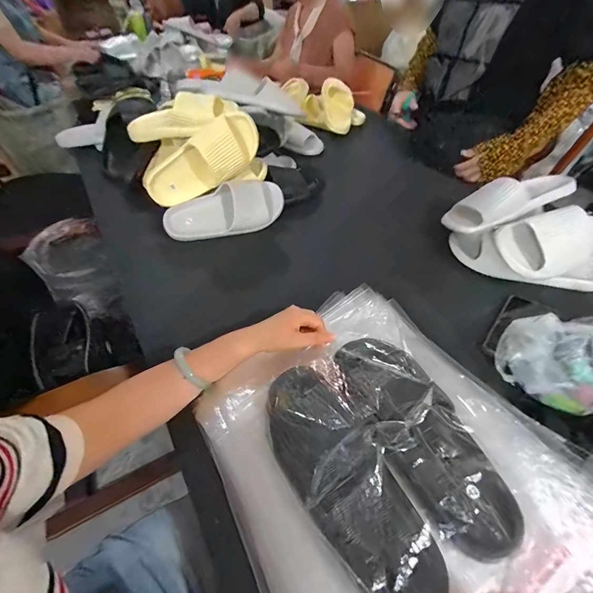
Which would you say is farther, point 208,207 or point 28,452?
point 208,207

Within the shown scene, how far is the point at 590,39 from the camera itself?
2.438 ft

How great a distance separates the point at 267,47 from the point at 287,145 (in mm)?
1987

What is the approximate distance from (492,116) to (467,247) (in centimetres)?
53.6

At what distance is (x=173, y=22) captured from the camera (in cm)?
160.8

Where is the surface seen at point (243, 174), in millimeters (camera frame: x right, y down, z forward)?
(-115, -262, 652)

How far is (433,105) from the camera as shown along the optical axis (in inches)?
36.20

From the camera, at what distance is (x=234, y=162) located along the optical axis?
0.649 meters

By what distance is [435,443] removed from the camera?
0.320 metres

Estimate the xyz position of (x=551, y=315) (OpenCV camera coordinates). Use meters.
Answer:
(0.394, 0.030, 0.469)

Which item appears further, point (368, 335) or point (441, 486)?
point (368, 335)

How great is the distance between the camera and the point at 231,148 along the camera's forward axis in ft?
2.050

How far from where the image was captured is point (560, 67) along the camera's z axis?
31.32 inches

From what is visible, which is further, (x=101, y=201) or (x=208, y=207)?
(x=101, y=201)

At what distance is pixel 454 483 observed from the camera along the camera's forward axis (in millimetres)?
293

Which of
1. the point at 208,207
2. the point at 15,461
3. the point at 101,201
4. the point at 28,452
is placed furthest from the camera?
the point at 101,201

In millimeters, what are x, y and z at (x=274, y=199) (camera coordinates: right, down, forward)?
(-48, -212, 664)

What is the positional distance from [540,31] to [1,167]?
6.580 feet

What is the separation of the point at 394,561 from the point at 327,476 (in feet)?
0.287

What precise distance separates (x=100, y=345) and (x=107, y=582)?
0.599 m

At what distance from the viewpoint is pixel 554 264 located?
1.793ft

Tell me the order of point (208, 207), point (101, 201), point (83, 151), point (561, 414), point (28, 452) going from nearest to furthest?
point (28, 452)
point (561, 414)
point (208, 207)
point (101, 201)
point (83, 151)

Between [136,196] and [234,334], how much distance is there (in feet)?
1.928
